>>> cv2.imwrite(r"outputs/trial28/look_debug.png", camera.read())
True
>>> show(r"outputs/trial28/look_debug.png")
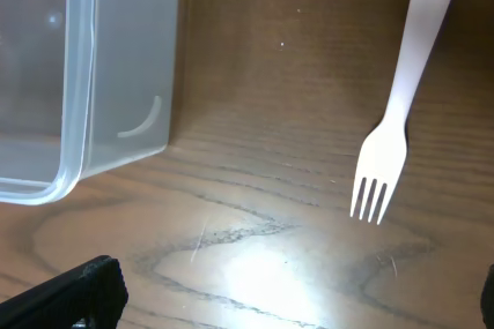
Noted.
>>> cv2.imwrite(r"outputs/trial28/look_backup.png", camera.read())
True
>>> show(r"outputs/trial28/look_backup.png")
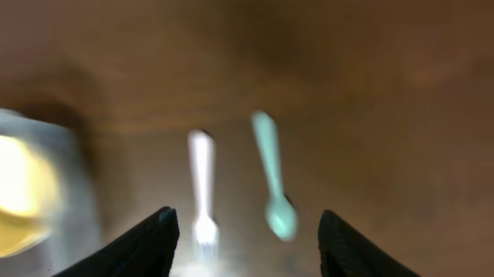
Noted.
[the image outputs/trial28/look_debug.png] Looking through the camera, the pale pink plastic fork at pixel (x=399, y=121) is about 0.214 meters away.
